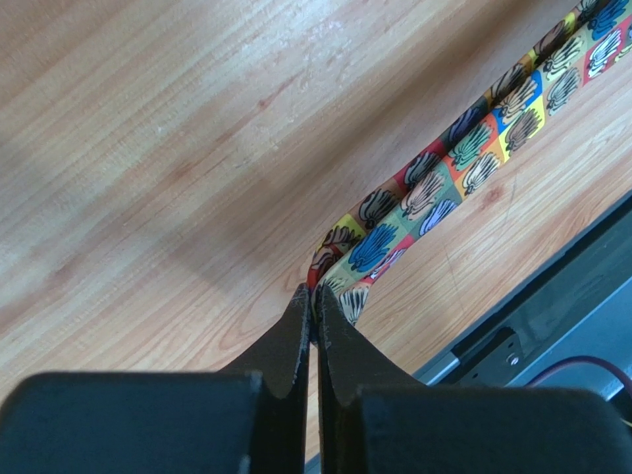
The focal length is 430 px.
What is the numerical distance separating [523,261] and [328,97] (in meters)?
0.226

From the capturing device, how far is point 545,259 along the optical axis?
33.4cm

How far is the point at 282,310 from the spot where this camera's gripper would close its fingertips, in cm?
7.2

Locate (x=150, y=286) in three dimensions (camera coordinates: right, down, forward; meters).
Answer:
(-0.067, 0.020, 0.171)

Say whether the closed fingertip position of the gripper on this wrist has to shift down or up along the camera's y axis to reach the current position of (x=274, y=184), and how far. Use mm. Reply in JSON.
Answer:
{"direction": "up", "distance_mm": 42}

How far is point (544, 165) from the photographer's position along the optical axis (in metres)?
0.260

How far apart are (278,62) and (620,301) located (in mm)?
495

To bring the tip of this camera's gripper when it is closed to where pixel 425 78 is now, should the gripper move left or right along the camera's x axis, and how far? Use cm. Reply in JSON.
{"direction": "right", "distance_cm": 4.7}

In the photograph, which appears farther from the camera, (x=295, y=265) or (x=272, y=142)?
(x=295, y=265)

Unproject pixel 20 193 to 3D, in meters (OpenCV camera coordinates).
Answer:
(-0.091, -0.013, 0.130)

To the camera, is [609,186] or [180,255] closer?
[180,255]

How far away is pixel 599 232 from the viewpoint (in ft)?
1.152

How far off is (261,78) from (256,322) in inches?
4.65

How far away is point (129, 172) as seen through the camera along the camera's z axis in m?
0.143

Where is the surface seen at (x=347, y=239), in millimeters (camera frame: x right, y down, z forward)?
(11, 1, 154)

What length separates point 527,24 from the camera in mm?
192

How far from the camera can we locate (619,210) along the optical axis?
0.349m

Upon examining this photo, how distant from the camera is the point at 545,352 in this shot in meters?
0.439

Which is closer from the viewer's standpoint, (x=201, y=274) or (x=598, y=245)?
(x=201, y=274)

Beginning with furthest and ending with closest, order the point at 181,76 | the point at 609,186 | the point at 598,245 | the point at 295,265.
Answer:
1. the point at 598,245
2. the point at 609,186
3. the point at 295,265
4. the point at 181,76

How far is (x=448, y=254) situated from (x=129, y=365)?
0.186 metres

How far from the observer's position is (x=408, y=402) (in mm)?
32

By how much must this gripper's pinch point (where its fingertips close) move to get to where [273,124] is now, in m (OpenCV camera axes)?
(-0.015, -0.062, 0.009)

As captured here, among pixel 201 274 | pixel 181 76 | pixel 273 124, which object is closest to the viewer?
pixel 181 76

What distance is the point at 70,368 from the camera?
6.86 inches

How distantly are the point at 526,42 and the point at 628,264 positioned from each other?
328mm

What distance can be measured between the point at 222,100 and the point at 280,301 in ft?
0.343
